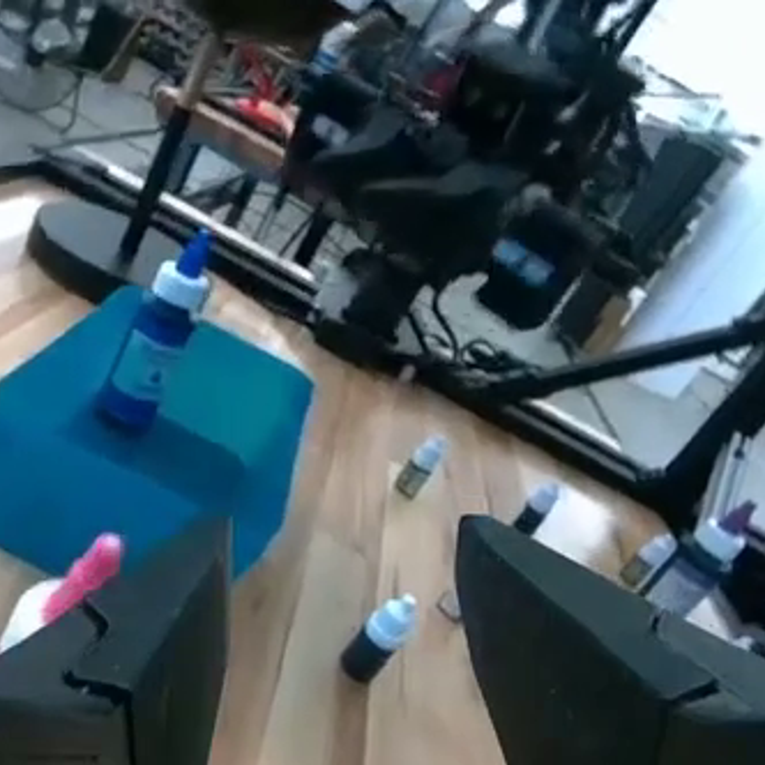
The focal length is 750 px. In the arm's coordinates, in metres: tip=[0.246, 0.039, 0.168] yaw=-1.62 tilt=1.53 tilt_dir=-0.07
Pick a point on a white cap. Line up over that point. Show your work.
White cap: at (390, 623)
Going straight down, the gripper lands: below the image
Gap right in the image: about 0.094 m
Gap up in the image: about 0.181 m
Image right, in the arm's axes = (cos(yaw), sin(yaw)) = (cos(-1.62), sin(-1.62)) = (-0.049, -0.999)
Image up, in the arm's axes = (-sin(yaw), cos(yaw)) = (0.999, -0.049)
Move = gap right * image right + gap up * image up = 0.094 * (-0.049, -0.999) + 0.181 * (0.999, -0.049) = (0.176, -0.103) m
New position = tip + move = (0.246, 0.039) + (0.176, -0.103) = (0.422, -0.064) m
Length of the move = sqrt(0.176^2 + (-0.103)^2) = 0.204 m
Already lined up (within 0.02 m)? 0.204 >= 0.02, so no
